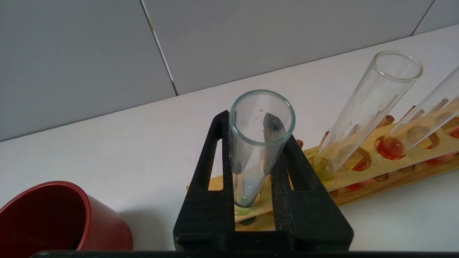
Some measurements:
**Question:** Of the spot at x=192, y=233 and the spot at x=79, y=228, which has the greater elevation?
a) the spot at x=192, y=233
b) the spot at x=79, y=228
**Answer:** a)

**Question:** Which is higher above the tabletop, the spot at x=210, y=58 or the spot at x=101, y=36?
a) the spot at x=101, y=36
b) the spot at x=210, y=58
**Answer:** a)

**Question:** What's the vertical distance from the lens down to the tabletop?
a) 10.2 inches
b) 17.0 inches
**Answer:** a)

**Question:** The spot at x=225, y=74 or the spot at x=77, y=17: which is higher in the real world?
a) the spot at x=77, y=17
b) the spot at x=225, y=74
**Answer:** a)

